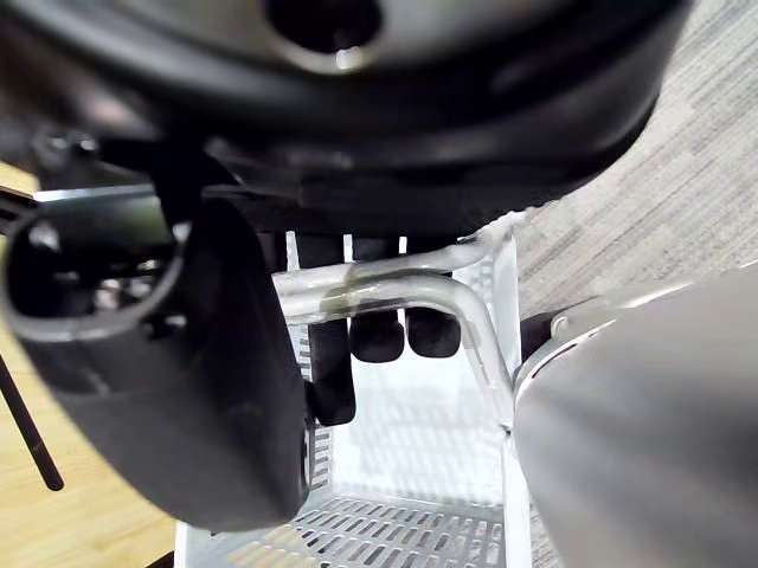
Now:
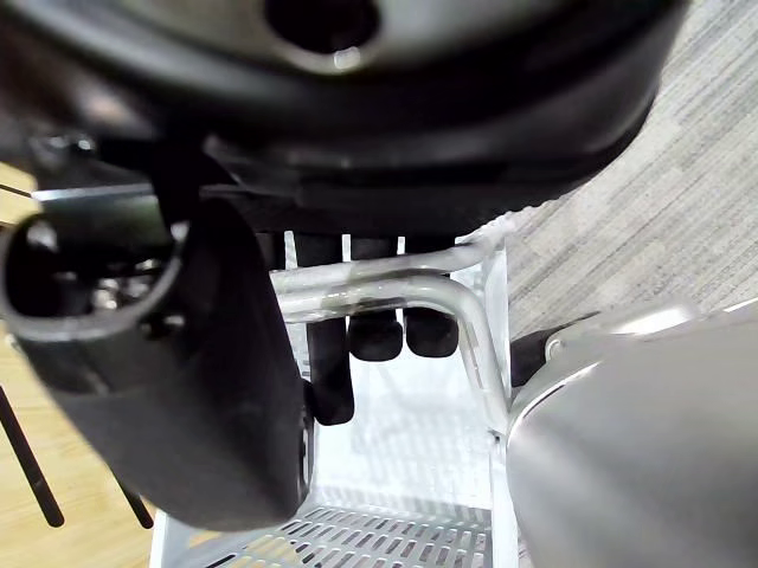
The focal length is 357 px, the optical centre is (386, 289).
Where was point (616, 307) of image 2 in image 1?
[620, 290]
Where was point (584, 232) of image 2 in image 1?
[592, 213]
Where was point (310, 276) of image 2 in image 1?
moved
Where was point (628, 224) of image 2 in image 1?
[636, 207]
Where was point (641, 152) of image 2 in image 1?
[653, 134]
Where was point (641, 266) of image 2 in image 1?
[647, 250]
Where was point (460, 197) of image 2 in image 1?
on the gripper
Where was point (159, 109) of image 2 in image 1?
on the gripper
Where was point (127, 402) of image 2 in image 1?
on the gripper
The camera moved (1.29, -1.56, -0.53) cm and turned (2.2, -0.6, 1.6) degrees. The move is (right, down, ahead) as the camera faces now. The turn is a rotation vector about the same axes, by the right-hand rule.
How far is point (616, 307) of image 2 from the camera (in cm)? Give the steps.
Match in image 1: (620, 290)
Lens distortion: small
Without the rotation = (620, 290) rotated by (-2.2, 0.6, -1.6) degrees = (626, 297)
Parallax in x = 626 - 616 = 10 px
Pixels from centre = 626 - 386 = 240 px
Depth = (focal length * move right - pixels from centre * move ahead) / parallax = (357 * 1.29 - 240 * (-0.53)) / 10 = (460.53 - (-127.2)) / 10 = 587.73 / 10 = 58.8 cm
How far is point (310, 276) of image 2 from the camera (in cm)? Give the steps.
Match in image 1: it moved, so can't triangulate
Depth by eye: about 8.7 cm
